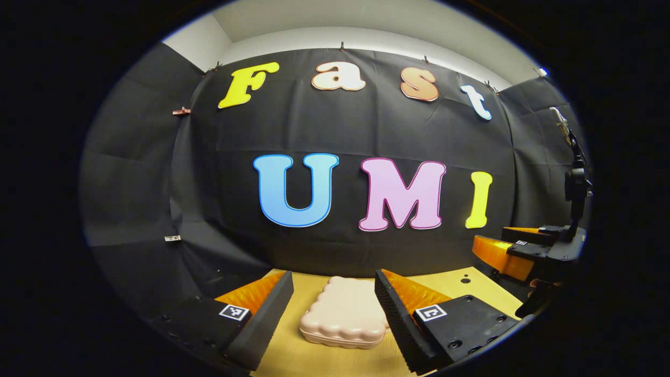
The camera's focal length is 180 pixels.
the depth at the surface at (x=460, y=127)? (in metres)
0.55
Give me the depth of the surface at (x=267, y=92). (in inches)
22
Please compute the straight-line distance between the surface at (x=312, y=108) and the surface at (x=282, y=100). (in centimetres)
13
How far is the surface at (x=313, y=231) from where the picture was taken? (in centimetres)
61
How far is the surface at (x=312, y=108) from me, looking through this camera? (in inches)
22
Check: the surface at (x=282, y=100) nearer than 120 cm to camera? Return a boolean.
true
